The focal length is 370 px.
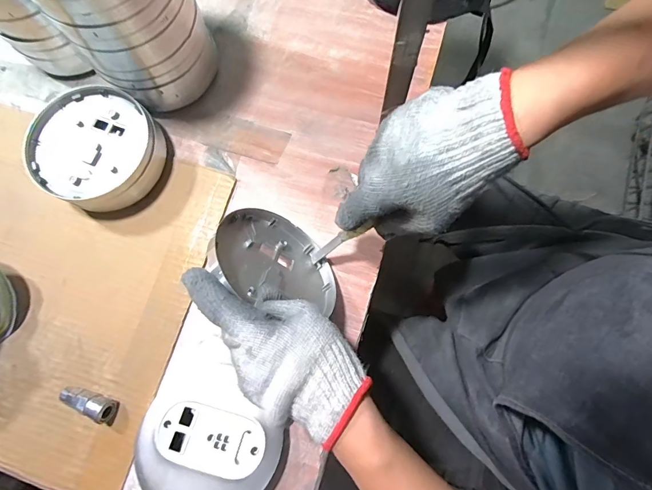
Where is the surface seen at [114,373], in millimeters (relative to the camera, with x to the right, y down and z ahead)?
(-228, 139, 397)

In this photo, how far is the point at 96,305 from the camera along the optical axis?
41.1cm

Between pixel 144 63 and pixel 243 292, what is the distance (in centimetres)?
27.6

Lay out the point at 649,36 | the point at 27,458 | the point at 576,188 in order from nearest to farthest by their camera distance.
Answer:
the point at 649,36 < the point at 27,458 < the point at 576,188

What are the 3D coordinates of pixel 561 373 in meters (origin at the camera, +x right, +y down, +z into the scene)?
(0.186, 0.101, 0.290)

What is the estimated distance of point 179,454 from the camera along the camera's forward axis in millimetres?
346

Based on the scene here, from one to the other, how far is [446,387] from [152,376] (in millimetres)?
338

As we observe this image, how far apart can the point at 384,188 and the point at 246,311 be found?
13.9 cm

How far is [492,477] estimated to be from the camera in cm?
41.4

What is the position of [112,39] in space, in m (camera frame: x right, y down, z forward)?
(-0.208, -0.200, 0.358)

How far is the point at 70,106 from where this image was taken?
0.43m

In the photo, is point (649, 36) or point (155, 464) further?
point (155, 464)

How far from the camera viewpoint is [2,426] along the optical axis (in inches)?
15.23

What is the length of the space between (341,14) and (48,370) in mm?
552

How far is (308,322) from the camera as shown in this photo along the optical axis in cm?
29.0

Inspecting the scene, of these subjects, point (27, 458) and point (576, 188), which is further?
point (576, 188)

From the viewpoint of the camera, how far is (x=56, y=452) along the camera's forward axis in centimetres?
37.7

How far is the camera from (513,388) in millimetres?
307

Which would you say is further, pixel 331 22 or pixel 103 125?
pixel 331 22

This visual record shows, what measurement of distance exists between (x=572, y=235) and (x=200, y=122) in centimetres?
49.2

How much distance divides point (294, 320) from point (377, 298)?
74.0cm

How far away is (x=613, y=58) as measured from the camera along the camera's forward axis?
0.718ft

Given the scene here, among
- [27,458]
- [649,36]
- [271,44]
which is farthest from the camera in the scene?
[271,44]
